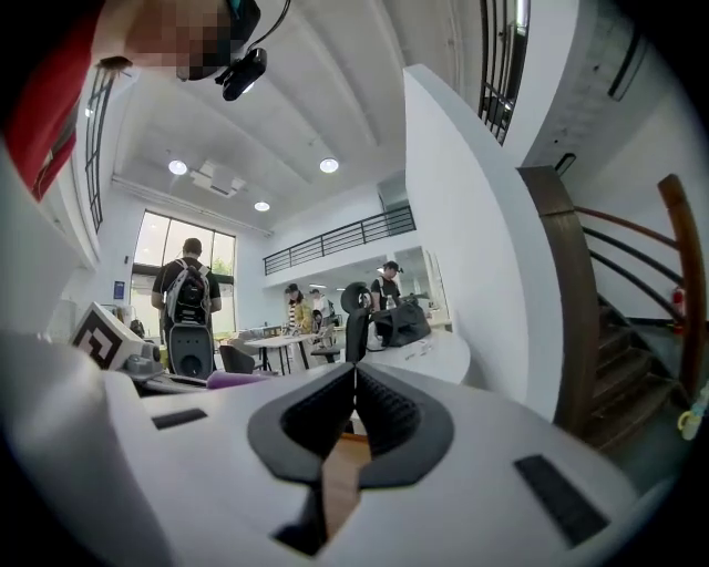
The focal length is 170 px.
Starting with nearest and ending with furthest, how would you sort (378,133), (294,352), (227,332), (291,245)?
(294,352) → (378,133) → (227,332) → (291,245)

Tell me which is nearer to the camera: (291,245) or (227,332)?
(227,332)

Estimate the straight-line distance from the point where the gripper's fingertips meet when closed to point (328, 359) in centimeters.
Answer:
118.1

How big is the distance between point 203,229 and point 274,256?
2681 millimetres

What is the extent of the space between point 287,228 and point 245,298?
116.32 inches

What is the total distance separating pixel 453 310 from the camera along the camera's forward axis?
47.35 inches

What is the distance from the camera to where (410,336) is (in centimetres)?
90.0

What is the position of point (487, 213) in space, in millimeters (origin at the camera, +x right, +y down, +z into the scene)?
(350, -180, 353)

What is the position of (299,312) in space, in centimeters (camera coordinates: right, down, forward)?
(-79.4, 45.4, 233.6)

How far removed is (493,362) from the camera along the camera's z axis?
17.53 inches

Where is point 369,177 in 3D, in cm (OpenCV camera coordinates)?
(45.8, -319.8, 466.2)

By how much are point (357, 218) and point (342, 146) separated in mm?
2262

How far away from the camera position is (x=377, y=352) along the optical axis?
84.6 cm

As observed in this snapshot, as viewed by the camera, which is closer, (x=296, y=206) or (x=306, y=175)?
(x=306, y=175)

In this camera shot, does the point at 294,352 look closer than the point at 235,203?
Yes

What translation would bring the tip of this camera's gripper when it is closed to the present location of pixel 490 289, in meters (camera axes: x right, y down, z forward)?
(0.435, -0.028, 0.338)

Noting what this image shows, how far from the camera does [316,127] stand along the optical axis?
11.443 ft

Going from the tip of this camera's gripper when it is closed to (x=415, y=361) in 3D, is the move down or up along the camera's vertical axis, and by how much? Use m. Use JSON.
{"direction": "down", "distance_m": 0.270}

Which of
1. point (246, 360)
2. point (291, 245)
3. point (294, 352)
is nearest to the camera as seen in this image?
point (246, 360)

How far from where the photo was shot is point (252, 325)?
5005 mm

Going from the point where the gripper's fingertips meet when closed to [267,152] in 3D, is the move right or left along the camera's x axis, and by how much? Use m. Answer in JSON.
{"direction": "left", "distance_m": 2.452}

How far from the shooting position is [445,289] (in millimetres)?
1431

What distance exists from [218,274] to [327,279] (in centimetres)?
369.5

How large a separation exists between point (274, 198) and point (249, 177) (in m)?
1.202

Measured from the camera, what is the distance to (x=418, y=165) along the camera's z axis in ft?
3.822

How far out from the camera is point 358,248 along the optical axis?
462.5cm

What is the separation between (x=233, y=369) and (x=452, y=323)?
1.991 meters
